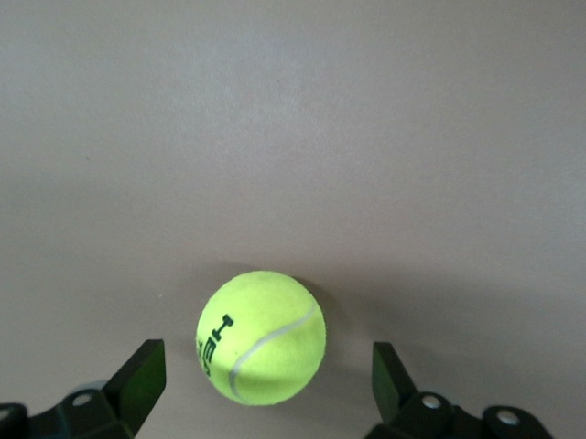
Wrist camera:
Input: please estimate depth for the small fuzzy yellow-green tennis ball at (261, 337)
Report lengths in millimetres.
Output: 153 mm
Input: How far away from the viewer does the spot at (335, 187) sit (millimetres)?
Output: 209 mm
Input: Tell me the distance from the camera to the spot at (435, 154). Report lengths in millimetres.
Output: 203 mm
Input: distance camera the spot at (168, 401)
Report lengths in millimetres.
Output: 224 mm
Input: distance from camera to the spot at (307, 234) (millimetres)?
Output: 212 mm
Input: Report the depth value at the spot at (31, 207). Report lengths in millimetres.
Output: 225 mm
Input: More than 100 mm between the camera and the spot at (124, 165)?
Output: yes
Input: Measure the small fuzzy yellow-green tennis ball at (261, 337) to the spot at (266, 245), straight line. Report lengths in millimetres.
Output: 71 mm
